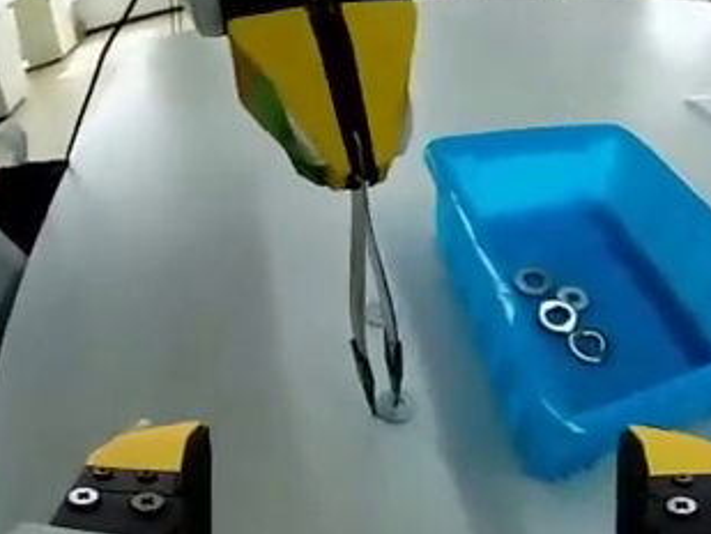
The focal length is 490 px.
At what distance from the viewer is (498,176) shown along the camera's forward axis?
248 mm

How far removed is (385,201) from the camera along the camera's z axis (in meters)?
0.290

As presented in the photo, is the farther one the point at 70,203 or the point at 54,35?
the point at 54,35

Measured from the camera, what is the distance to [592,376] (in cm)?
18.5

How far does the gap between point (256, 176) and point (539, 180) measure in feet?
0.603

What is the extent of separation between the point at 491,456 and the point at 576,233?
0.467 ft

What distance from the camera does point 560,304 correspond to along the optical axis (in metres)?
0.212

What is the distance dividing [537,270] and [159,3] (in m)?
4.427

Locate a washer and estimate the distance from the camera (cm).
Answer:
(394, 401), 18.9 cm

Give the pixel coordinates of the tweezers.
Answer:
[371, 284]

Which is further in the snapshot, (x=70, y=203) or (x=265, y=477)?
(x=70, y=203)

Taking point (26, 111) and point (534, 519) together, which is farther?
point (26, 111)

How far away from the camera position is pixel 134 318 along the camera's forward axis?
235mm

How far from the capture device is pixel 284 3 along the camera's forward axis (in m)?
0.111

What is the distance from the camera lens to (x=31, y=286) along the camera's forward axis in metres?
0.257

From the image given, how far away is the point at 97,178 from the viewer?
0.343 metres

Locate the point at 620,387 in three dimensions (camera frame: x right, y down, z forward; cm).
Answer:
(10.9, 5.4, 17.9)

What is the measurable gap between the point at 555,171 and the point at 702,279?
0.101 meters

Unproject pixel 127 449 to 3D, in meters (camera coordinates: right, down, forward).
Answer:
(-0.072, 0.057, 0.132)
